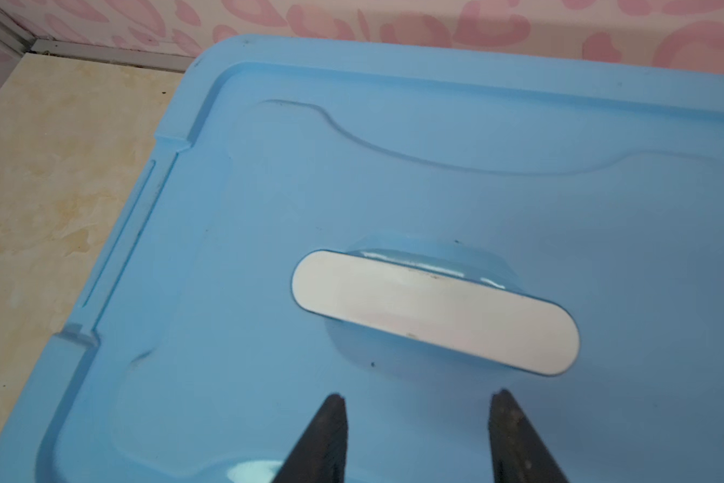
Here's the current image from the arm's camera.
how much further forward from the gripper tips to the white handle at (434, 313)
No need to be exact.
2 inches
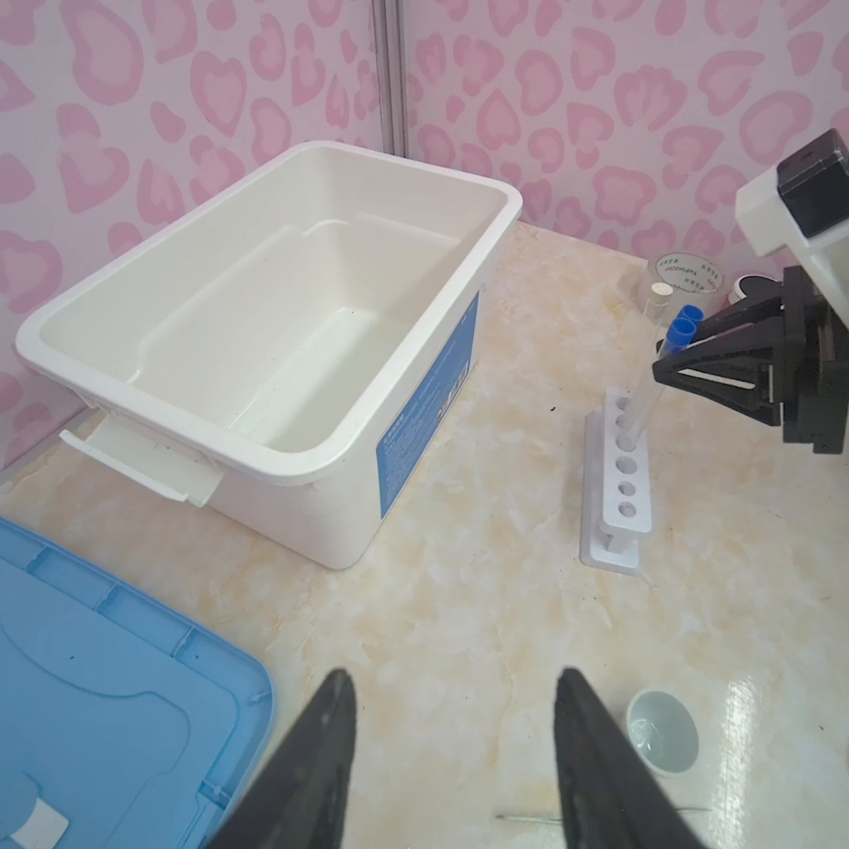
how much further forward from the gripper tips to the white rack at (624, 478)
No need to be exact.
10 inches
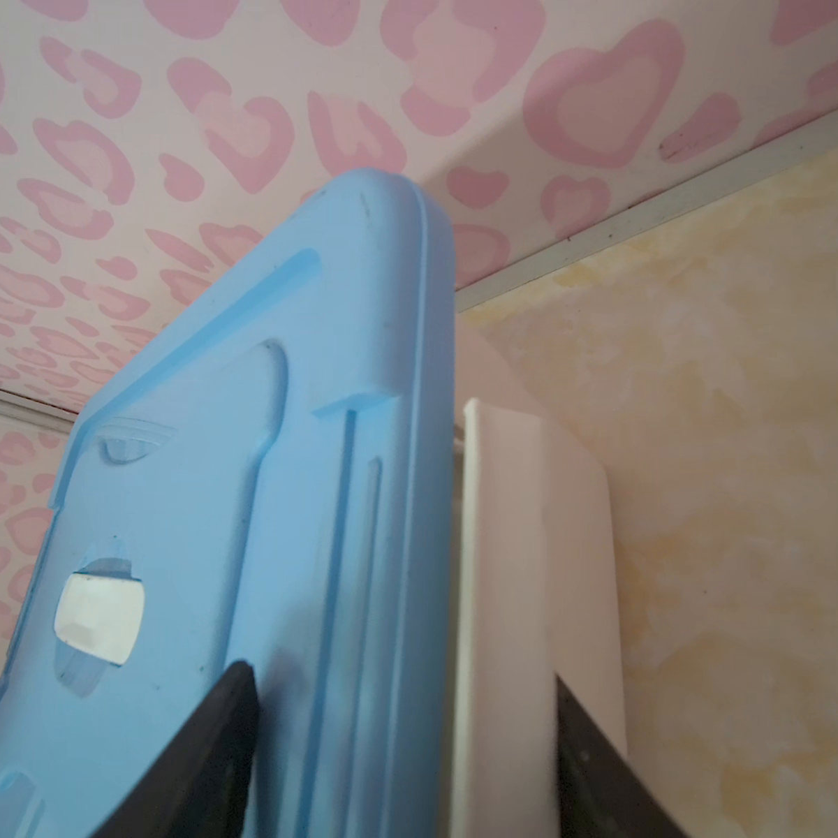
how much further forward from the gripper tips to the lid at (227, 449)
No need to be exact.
2 inches
